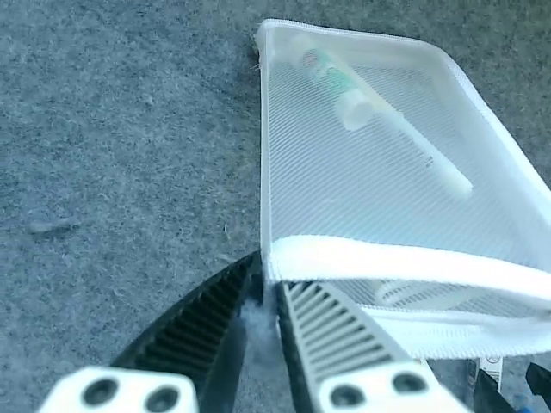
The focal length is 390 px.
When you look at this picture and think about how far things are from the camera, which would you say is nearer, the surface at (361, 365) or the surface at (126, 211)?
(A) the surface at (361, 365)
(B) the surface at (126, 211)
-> A
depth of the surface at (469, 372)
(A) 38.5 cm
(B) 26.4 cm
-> B
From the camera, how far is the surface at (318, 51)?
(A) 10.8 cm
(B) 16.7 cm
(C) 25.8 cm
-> C
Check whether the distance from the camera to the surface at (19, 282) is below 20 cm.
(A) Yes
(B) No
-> B
